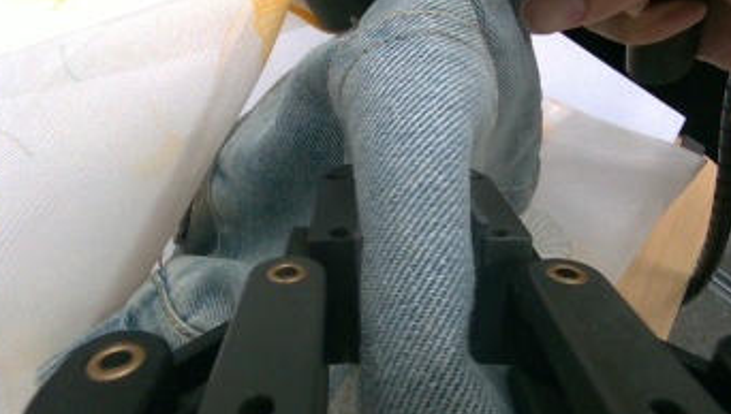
Between the spot at [539, 246] and the spot at [693, 188], how much farther out is the latter, in millimetres? Digits only.

93

Between the spot at [422, 265] and the spot at [727, 45], how much farther out is the latter, in millimetres? Digits only.

87

Between the spot at [518, 348] and the spot at [672, 73], how much farther out is the latter, in millimetres? Digits only.

101

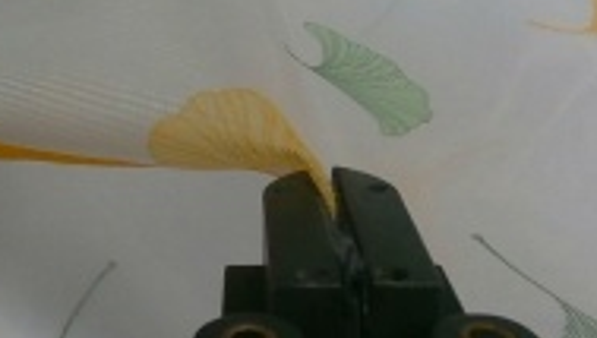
Between the spot at [292, 219] and the spot at [74, 289], how much farther out is the latter, in millimetres? Digits only.

103

Between the spot at [17, 247] and the spot at [554, 7], how much farther out is the latter, in millimetres? Digits only.

49

